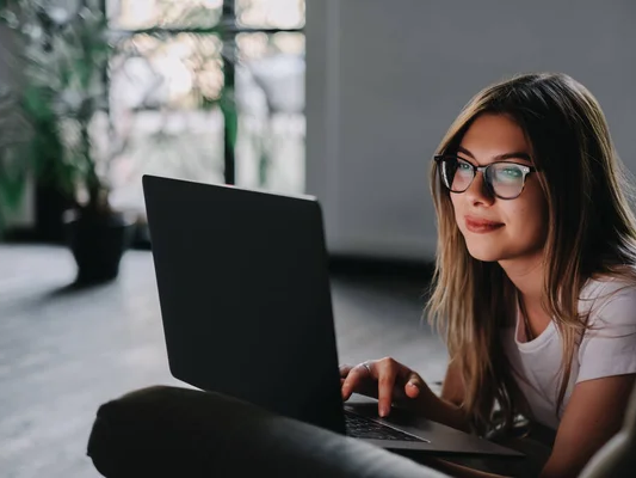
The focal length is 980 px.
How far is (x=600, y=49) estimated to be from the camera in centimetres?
453

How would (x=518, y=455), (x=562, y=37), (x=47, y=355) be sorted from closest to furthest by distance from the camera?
(x=518, y=455), (x=47, y=355), (x=562, y=37)

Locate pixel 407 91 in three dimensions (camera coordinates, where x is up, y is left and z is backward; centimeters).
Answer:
(74, -45, -494)

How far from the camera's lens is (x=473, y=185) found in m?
1.44

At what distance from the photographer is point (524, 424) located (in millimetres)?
1756

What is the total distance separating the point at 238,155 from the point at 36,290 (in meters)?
1.40

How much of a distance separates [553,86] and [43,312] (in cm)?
314

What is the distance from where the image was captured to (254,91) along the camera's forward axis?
5310 mm

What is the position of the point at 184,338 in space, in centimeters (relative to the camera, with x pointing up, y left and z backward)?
(-13, 17, -127)

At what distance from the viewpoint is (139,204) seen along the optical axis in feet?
18.8

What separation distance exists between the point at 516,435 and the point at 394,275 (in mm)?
3315

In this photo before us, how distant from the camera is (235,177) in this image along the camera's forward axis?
5396 mm

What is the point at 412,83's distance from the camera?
492 centimetres

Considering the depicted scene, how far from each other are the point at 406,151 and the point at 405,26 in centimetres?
62

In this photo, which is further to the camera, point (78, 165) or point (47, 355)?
point (78, 165)

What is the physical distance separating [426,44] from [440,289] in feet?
10.8

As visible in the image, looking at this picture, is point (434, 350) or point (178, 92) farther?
point (178, 92)

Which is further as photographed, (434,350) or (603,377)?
(434,350)

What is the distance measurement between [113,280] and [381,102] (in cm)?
161

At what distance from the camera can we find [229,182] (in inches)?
213

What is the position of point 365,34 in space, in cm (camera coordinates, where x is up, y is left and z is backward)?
(104, -24, -497)

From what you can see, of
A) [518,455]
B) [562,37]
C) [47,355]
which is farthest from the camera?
[562,37]

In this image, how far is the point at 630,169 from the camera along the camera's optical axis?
457 centimetres
